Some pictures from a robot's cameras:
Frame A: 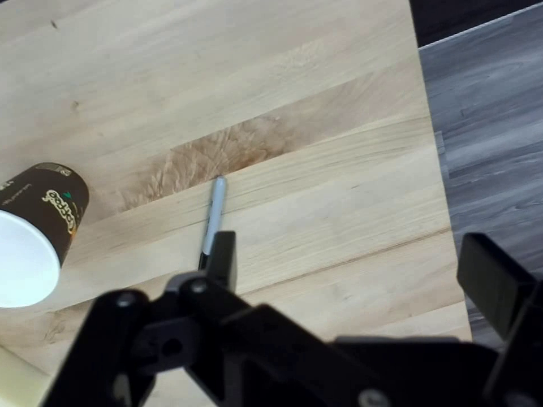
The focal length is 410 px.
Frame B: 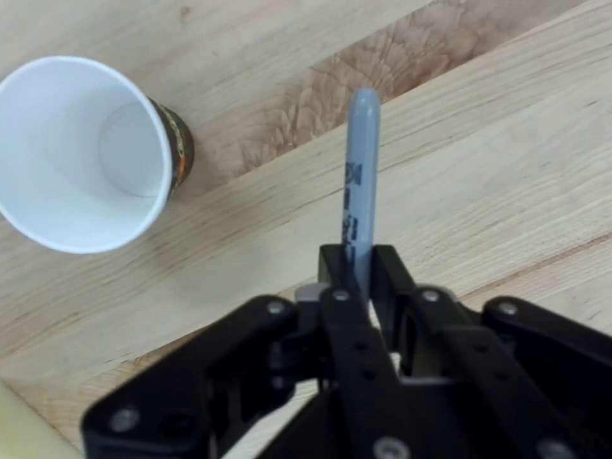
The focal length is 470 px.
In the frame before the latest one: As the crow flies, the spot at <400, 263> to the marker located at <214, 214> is twenty-one centimetres.
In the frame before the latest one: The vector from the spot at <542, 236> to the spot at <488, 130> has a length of fifty-three centimetres.
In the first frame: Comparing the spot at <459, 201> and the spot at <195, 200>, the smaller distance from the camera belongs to the spot at <195, 200>.
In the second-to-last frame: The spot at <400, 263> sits forty-six centimetres from the camera.
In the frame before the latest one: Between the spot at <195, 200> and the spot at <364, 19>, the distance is twenty-two centimetres.
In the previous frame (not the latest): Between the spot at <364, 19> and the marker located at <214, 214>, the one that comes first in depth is the spot at <364, 19>.
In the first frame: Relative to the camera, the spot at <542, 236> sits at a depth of one hundred fifty-six centimetres.
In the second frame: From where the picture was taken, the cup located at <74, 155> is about twenty-seven centimetres away.
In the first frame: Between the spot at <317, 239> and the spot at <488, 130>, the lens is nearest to the spot at <317, 239>.
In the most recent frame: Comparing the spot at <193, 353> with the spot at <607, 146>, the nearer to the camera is the spot at <193, 353>.
